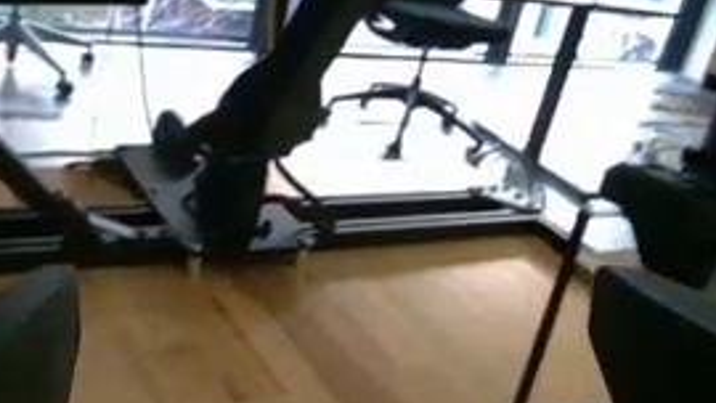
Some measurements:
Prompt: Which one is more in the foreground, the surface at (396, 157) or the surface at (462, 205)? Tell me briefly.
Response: The surface at (462, 205), I think.

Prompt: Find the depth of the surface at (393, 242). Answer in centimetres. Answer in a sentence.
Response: It's 86.7cm away.

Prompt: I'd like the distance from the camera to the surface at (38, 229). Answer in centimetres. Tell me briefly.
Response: Approximately 69.7cm.

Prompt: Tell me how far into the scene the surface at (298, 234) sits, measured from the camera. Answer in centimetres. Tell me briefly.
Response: Close to 78.5cm.

